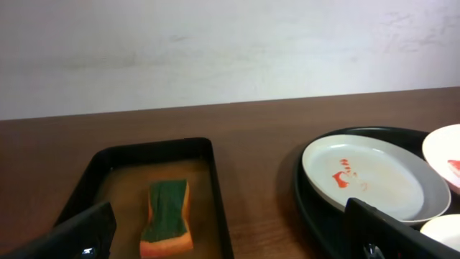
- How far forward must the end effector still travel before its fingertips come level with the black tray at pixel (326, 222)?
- Roughly 13.5 cm.
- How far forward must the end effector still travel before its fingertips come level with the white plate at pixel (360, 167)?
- Roughly 23.7 cm.
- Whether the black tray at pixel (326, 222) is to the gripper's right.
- Yes.
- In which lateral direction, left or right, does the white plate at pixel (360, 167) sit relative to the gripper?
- Right.
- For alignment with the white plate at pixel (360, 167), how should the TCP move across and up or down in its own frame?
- 20.8 cm right; 14.6 cm down.
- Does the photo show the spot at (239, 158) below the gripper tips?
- No.
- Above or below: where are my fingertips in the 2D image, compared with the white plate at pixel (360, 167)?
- Below.
